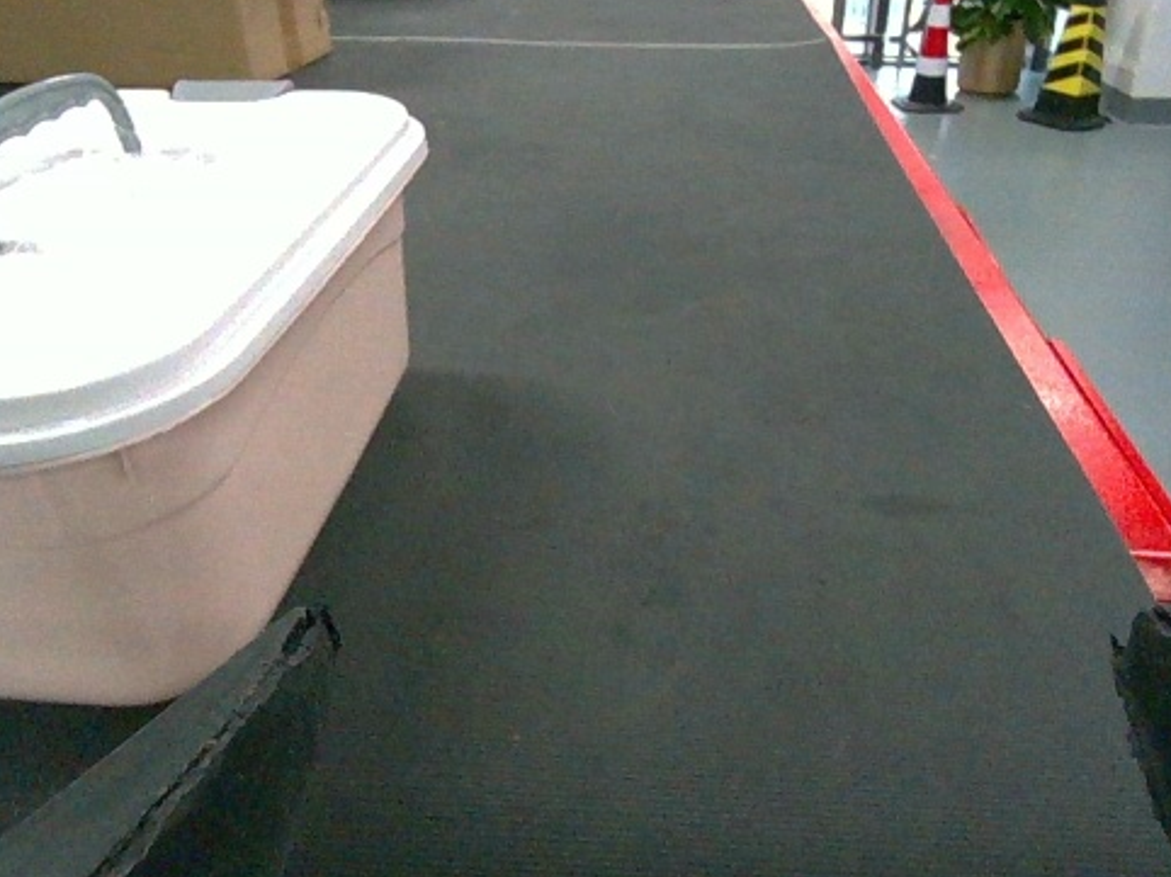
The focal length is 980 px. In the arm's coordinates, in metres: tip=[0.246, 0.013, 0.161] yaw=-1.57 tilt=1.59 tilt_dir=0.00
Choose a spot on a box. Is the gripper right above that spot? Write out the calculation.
Box: at (108, 518)
Spot straight below the gripper: below the picture
Offset right in the picture ≈ -0.170 m
Offset up in the picture ≈ 0.160 m
Picture right, in the arm's axes = (cos(yaw), sin(yaw)) = (cos(-1.57), sin(-1.57)) = (0.001, -1.000)
Picture up, in the arm's axes = (-sin(yaw), cos(yaw)) = (1.000, 0.001)
Move = offset right × picture right + offset up × picture up = -0.170 × (0.001, -1.000) + 0.160 × (1.000, 0.001) = (0.160, 0.170) m
Target = tip + move = (0.246, 0.013) + (0.160, 0.170) = (0.406, 0.183) m
Length of the move = √(0.160² + 0.170²) = 0.233 m
Lined up (within 0.02 m)? 0.233 ≥ 0.02, so no
